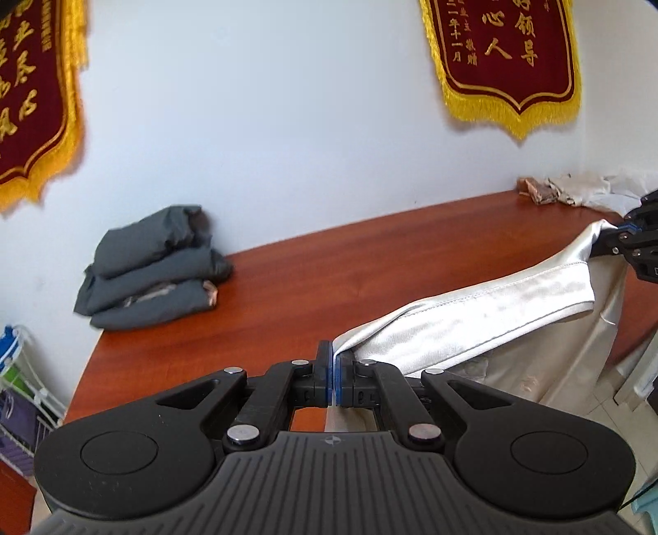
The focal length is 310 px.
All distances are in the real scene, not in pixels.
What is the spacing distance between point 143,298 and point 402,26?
39.31 inches

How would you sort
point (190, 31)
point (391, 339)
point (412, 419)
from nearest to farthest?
point (412, 419) < point (391, 339) < point (190, 31)

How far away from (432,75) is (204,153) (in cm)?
67.8

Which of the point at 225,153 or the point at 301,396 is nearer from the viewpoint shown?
the point at 301,396

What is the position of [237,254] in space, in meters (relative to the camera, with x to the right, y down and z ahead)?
(-0.294, -0.056, 0.883)

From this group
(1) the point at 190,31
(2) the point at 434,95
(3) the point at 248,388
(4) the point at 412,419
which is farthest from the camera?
(2) the point at 434,95

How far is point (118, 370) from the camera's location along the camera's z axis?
1.749 feet

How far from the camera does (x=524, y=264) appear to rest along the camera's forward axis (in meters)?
0.609

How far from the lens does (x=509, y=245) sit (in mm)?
680

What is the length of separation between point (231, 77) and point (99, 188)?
1.643ft

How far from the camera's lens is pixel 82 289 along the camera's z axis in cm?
65.1

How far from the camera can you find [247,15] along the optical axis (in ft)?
1.864

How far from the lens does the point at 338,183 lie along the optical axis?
2.812 ft

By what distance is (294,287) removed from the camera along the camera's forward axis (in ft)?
2.266

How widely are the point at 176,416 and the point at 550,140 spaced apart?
1308mm

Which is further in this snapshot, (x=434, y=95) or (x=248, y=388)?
(x=434, y=95)

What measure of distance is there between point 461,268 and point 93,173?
1025 mm

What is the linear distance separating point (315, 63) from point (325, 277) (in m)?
0.555

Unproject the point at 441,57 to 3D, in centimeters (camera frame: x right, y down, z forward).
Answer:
(29.6, -61.3, 69.3)

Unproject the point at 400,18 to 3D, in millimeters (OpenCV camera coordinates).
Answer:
(176, -708, 634)

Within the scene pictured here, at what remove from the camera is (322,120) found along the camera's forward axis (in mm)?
757

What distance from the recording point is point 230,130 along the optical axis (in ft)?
2.363

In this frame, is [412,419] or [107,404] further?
[107,404]
